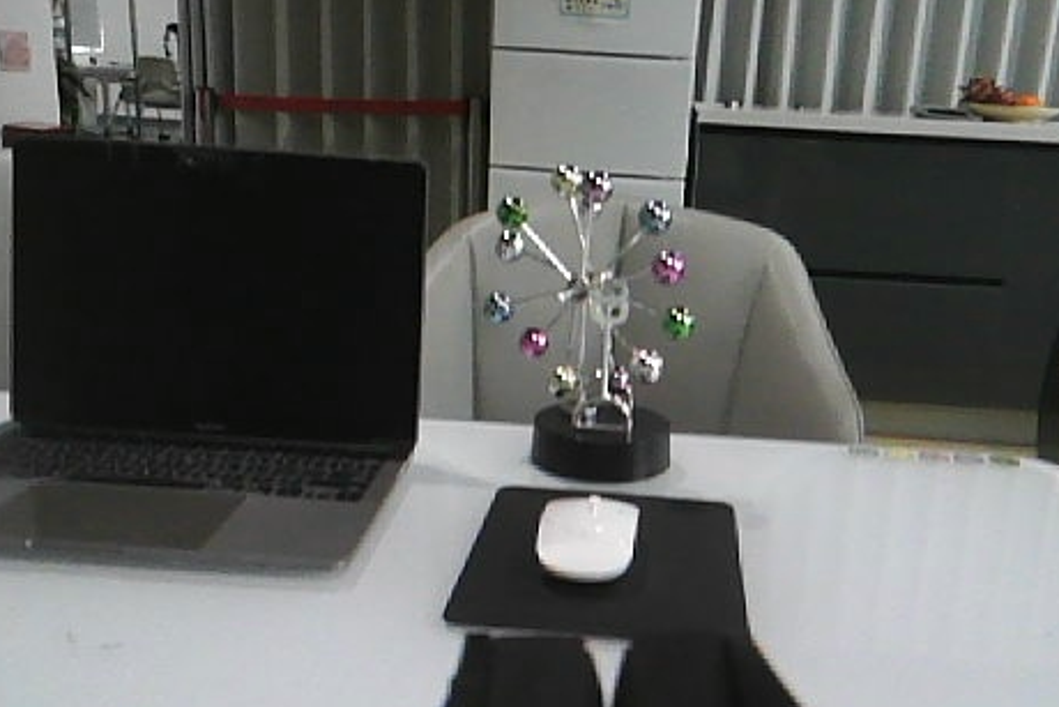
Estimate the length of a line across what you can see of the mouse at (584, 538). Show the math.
Real size ≈ 5.5 cm
Edge pixels: (537, 538), (634, 538)
Size in pixels = 634 - 537 = 97 px
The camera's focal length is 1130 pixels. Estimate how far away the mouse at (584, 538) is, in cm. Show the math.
Distance = focal length * real size / size in pixels = 1130 * 5.5 / 97 = 64.1 cm
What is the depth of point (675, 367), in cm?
104.9
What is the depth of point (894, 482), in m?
0.825
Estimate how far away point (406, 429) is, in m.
0.825
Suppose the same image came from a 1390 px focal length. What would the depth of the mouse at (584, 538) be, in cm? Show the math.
Distance = focal length * real size / size in pixels = 1390 * 5.5 / 97 = 78.8 cm
